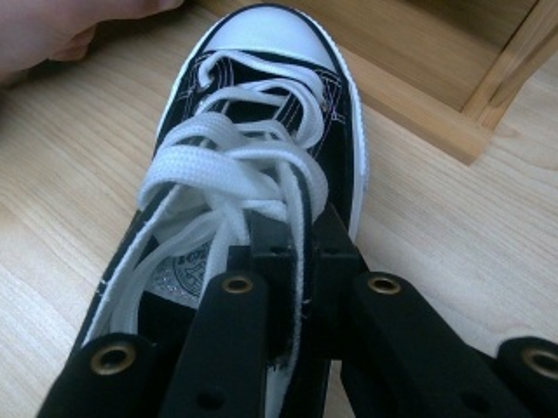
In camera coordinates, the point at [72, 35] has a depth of seven inches.
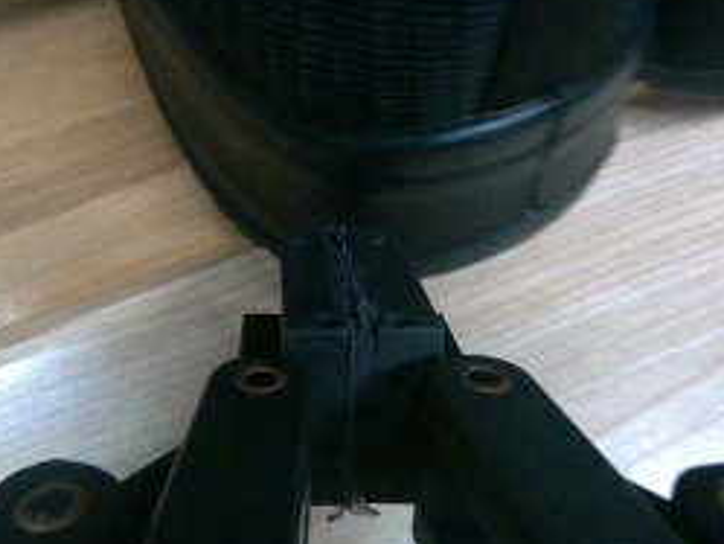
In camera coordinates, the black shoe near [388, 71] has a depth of three inches.
